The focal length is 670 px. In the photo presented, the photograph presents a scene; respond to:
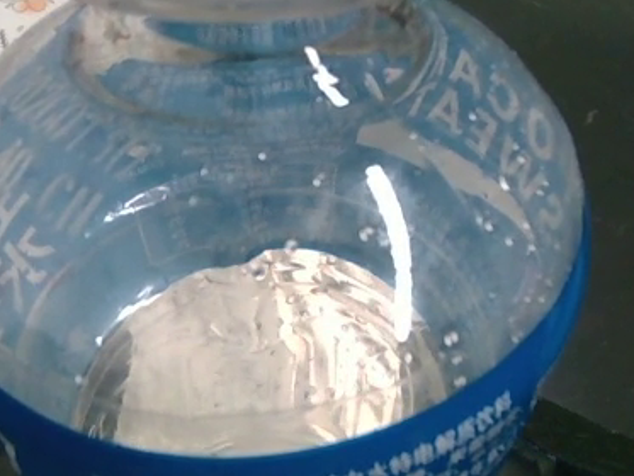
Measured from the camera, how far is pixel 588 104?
18.75 inches

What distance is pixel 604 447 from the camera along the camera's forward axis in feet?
0.275

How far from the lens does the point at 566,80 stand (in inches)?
18.91

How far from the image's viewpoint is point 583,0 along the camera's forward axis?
51.2 centimetres

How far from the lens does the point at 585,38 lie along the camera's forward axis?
0.499 m

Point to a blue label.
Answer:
(266, 266)

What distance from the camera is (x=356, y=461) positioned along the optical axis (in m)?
0.055
